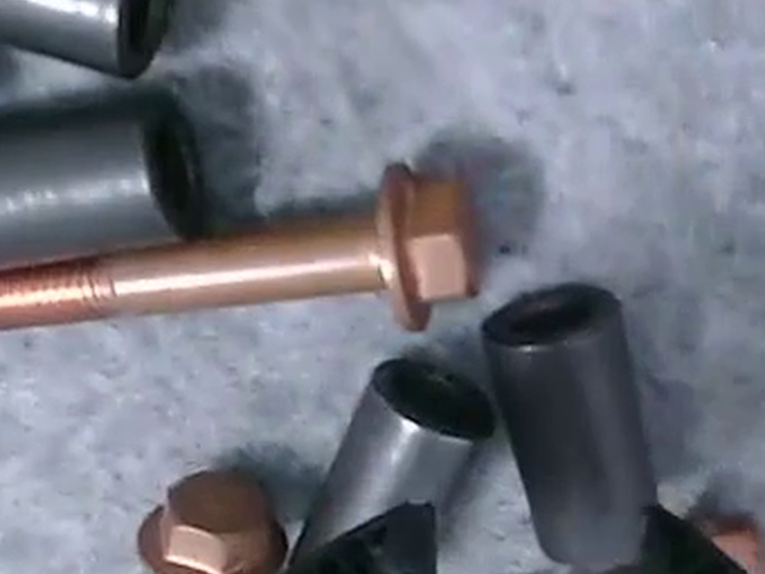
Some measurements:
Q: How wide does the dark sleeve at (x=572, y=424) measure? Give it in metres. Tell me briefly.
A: Edge to edge, the dark sleeve at (x=572, y=424) spans 0.018 metres.
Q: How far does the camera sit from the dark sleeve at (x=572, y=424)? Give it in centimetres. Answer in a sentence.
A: The camera sees the dark sleeve at (x=572, y=424) at a depth of 13.2 centimetres.
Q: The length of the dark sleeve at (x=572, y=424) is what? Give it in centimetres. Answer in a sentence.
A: Measured end to end, the dark sleeve at (x=572, y=424) is approximately 4.0 centimetres.
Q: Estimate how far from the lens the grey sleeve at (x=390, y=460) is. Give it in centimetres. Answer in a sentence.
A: From the viewpoint of this photo, the grey sleeve at (x=390, y=460) is 13.5 centimetres away.
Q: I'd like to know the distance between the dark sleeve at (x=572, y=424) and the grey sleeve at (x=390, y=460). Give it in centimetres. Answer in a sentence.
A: The grey sleeve at (x=390, y=460) lies at a distance from the dark sleeve at (x=572, y=424) of about 2.5 centimetres.
